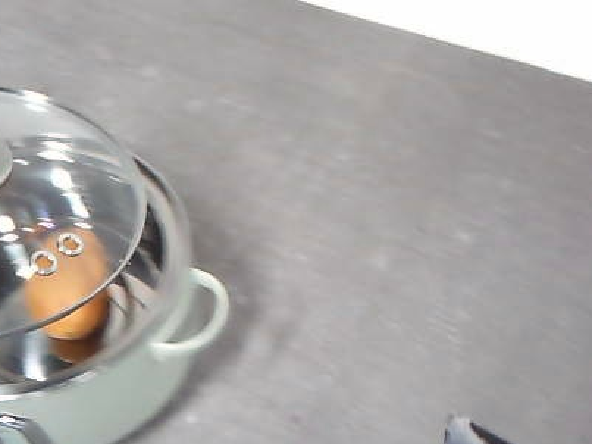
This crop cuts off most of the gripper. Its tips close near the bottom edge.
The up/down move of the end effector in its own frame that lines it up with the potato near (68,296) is 10 cm down.
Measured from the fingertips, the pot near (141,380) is 34 cm away.
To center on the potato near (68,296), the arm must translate left.
